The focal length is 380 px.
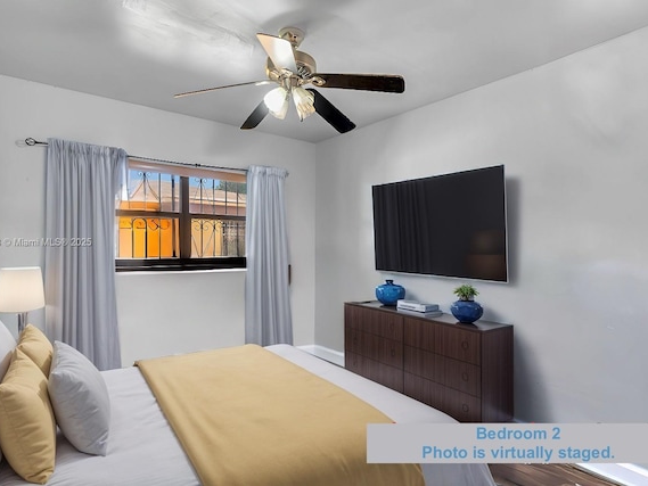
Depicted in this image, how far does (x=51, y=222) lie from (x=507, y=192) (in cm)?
351

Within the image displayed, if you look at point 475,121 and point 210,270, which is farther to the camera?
point 210,270

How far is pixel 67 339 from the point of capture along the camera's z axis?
2.97m

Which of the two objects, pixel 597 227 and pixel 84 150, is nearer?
pixel 597 227

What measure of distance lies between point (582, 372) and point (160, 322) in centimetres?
334

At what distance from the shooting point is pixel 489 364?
2.56m

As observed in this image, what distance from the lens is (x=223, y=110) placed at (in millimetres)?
3579

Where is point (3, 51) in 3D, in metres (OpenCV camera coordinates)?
(-2.11, -1.26, 2.48)

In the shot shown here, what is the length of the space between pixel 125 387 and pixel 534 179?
286 cm

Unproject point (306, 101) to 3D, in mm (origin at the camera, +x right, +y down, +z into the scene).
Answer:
(-98, -805, 2190)

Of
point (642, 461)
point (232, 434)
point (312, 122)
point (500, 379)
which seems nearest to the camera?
point (232, 434)

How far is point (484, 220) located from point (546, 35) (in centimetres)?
119

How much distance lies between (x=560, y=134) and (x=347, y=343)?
93.7 inches

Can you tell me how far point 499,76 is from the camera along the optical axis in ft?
9.29

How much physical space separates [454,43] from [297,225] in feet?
8.55

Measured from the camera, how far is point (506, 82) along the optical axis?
285 centimetres

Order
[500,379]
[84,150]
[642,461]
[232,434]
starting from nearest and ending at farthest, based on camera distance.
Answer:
[232,434] < [642,461] < [500,379] < [84,150]

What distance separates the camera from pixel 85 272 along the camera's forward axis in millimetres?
3073

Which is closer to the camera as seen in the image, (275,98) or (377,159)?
(275,98)

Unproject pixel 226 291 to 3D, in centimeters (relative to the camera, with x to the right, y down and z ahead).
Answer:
(-102, 51, 396)

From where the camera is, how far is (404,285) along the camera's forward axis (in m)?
3.61

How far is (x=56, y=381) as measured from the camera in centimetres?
140

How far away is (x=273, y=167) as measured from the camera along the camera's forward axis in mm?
4215
